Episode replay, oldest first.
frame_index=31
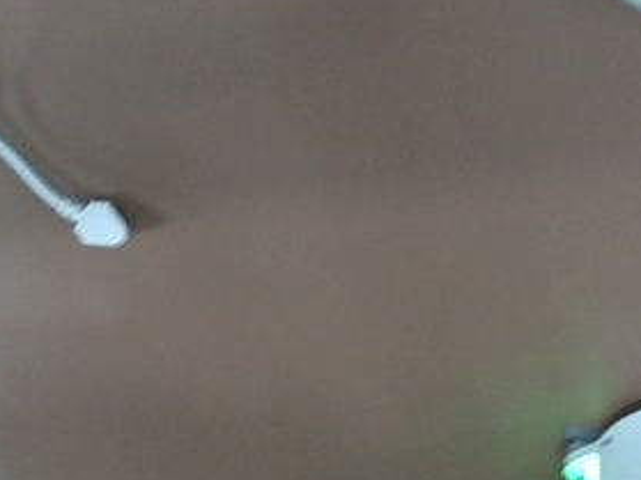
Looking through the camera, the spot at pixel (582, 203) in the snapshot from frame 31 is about 56 cm away.
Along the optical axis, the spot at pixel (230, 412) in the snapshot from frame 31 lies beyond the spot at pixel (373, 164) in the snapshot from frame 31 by 21 cm.
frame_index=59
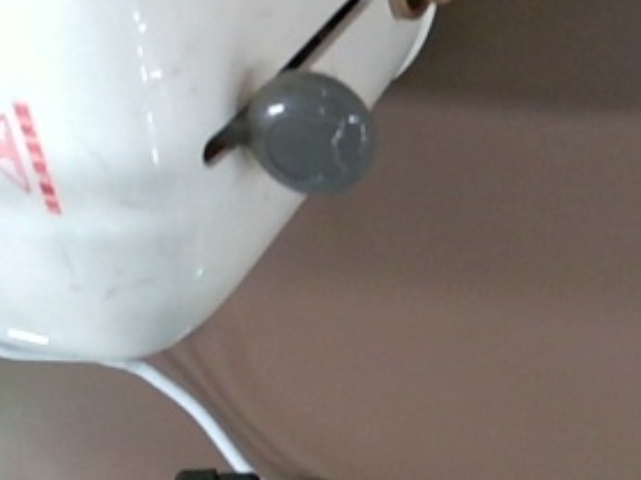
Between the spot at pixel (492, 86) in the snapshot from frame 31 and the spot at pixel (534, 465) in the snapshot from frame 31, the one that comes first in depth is the spot at pixel (492, 86) in the snapshot from frame 31.
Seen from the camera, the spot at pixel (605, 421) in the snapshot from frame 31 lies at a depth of 68 cm.
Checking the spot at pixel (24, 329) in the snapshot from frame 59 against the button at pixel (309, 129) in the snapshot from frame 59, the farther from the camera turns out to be the spot at pixel (24, 329) in the snapshot from frame 59.
